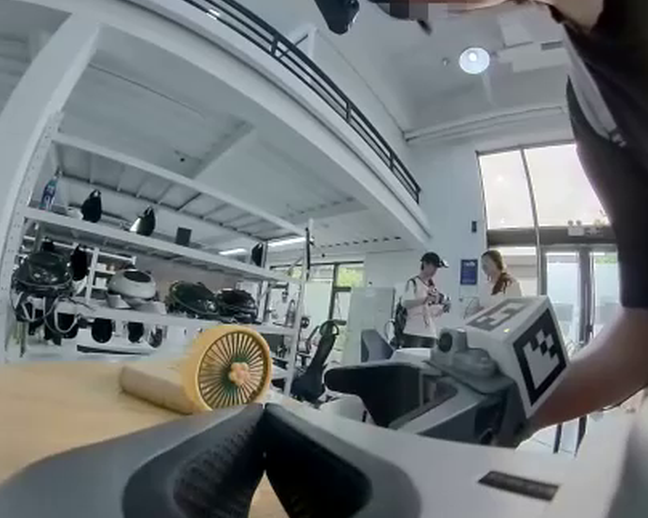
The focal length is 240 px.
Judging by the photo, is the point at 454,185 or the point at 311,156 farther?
the point at 454,185

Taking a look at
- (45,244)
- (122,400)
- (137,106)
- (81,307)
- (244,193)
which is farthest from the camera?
(244,193)

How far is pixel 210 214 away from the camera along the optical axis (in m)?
1.849

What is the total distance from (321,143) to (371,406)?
2264mm

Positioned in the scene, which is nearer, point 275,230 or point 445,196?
point 275,230

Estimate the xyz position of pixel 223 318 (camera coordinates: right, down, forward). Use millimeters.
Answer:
(-663, 400, 1498)

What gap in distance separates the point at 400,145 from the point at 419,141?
0.538 metres

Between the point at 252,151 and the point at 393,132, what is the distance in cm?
319.4

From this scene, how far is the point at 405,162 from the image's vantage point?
15.855ft

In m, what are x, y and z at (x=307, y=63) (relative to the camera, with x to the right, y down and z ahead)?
(-0.075, -2.223, 2.420)

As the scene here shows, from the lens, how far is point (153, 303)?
112.0cm

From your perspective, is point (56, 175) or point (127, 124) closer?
point (56, 175)

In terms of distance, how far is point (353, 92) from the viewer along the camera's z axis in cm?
360.4

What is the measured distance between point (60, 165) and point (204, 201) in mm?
1031

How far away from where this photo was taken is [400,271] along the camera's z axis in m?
4.755

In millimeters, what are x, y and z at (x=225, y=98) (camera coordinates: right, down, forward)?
(-662, -1216, 1544)

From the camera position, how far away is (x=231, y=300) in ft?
5.567

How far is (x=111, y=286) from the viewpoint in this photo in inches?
41.17

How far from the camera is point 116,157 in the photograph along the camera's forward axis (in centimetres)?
94.2

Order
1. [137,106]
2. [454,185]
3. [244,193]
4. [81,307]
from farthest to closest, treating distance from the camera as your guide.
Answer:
[454,185] → [244,193] → [137,106] → [81,307]

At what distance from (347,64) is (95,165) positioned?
13.235 feet

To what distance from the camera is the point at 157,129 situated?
203.9 cm

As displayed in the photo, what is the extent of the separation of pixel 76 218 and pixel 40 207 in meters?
0.225
